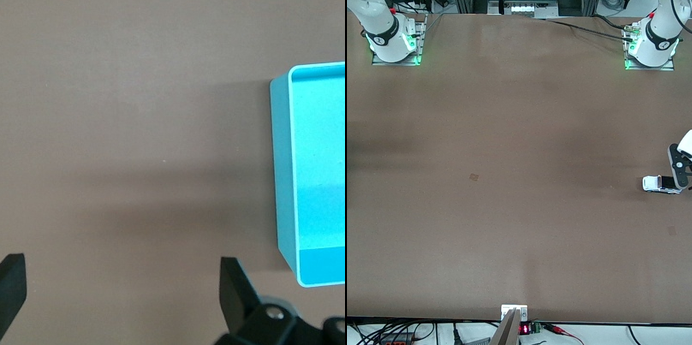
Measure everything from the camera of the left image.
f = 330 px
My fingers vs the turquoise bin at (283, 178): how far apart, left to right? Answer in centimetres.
The left/right displacement of the turquoise bin at (283, 178) relative to the tool tip is 23 centimetres to the right.
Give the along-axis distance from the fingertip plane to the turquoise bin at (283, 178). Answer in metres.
Only counting the approach direction, the turquoise bin at (283, 178) is forward of the fingertip plane by 0.35 metres.
